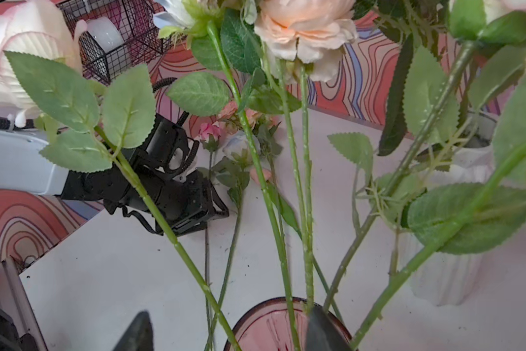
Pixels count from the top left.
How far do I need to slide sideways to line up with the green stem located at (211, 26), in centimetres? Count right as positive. -0.6
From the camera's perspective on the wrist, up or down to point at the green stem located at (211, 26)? up
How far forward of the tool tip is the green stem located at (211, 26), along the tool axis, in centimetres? 20.1
